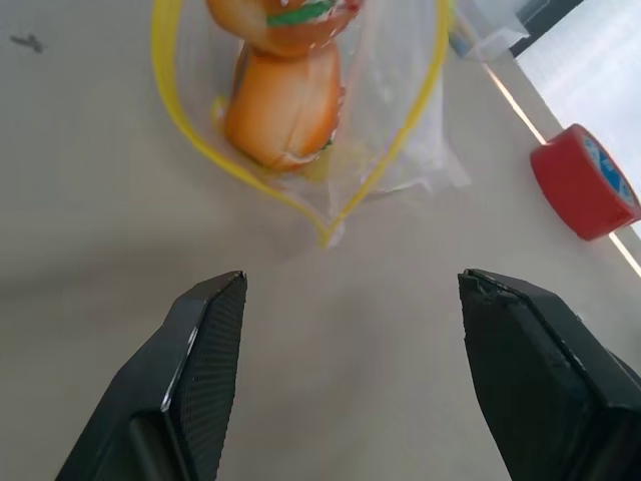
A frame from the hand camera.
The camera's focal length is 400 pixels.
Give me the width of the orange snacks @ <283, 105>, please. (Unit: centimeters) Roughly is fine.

About 4 cm.

